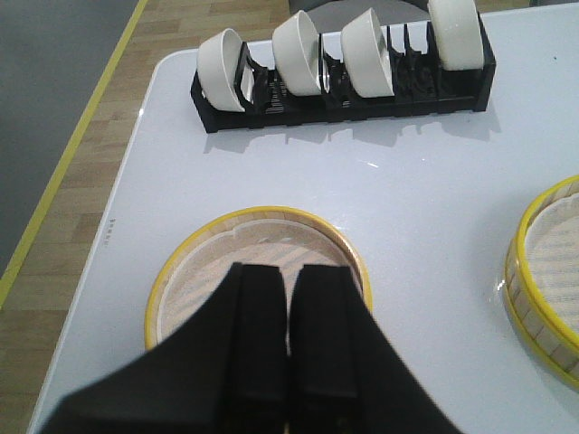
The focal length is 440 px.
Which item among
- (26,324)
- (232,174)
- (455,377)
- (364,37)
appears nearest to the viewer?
(455,377)

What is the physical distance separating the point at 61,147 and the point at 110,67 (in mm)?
574

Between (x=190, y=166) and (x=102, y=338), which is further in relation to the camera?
(x=190, y=166)

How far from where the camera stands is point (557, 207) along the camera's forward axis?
45.4 cm

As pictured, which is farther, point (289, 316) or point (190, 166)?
point (190, 166)

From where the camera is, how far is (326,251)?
1.584 feet

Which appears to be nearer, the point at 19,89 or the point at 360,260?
the point at 360,260

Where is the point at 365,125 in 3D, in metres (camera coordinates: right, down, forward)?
(0.106, -0.102, 0.629)

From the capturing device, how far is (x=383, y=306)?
467 mm

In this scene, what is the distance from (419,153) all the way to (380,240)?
0.463 ft

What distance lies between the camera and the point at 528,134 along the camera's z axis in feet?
1.869

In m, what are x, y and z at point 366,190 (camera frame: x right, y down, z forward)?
(0.097, -0.009, 0.561)

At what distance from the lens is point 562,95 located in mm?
600

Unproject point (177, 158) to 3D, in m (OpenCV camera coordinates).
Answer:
(-0.165, -0.056, 0.650)

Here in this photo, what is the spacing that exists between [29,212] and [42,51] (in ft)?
2.232

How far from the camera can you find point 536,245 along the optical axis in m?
0.443

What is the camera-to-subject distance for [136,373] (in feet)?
0.230

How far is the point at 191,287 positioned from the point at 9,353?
50.35 inches

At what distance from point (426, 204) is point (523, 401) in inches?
8.85

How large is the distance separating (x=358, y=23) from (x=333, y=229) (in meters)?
0.283

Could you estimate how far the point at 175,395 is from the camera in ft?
0.216

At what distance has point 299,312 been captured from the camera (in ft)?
0.312

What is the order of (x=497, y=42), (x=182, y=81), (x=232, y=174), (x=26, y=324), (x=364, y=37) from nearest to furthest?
(x=364, y=37) → (x=232, y=174) → (x=497, y=42) → (x=182, y=81) → (x=26, y=324)
